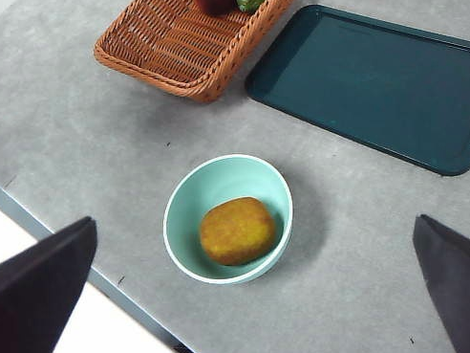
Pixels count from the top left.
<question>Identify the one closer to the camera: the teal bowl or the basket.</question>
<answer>The teal bowl.</answer>
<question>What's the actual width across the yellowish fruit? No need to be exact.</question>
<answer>Approx. 69 mm.</answer>
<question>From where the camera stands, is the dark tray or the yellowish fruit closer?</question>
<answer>The yellowish fruit.</answer>
